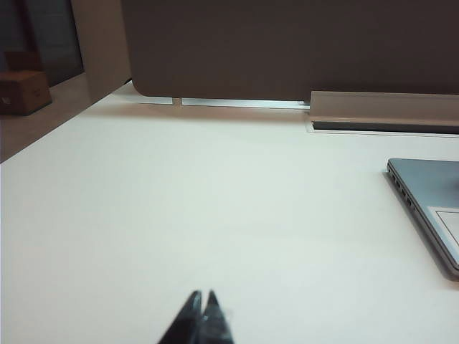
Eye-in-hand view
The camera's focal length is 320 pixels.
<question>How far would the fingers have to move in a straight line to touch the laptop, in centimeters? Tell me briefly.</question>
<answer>I estimate 42.5 centimetres.</answer>
